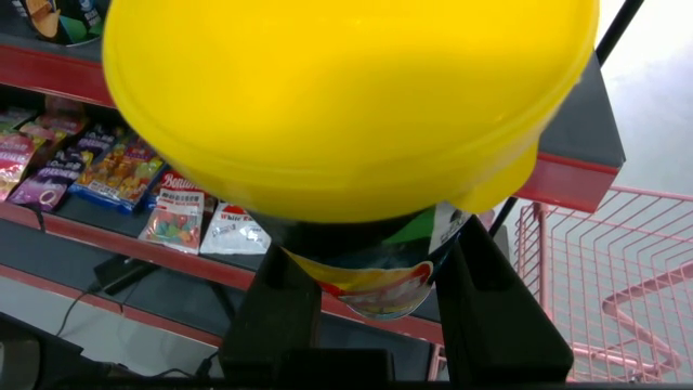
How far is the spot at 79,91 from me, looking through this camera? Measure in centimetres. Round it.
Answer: 35 cm
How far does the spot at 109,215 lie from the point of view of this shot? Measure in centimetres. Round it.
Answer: 72 cm
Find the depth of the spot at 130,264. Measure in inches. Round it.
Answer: 41 in
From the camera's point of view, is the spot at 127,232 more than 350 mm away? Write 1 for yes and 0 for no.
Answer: 1
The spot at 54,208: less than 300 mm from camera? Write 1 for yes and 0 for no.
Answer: 0
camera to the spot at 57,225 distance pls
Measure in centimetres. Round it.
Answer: 73 cm
